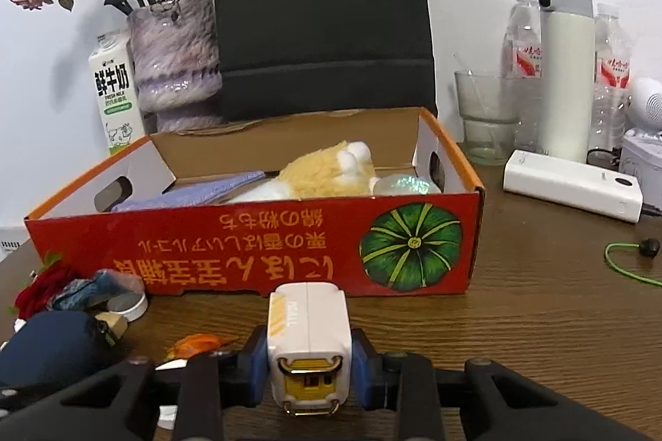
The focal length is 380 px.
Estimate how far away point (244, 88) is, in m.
0.434
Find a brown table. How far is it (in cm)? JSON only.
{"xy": [540, 312], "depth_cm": 20.2}
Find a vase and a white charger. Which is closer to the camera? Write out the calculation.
Vase: pixel (171, 50), depth: about 41.8 cm
White charger: pixel (309, 337), depth: about 12.4 cm
Depths: 12.4 < 41.8
Closer: white charger
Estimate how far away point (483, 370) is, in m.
0.083
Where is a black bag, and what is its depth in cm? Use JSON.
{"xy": [325, 4], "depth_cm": 36.9}
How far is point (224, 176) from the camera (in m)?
0.449
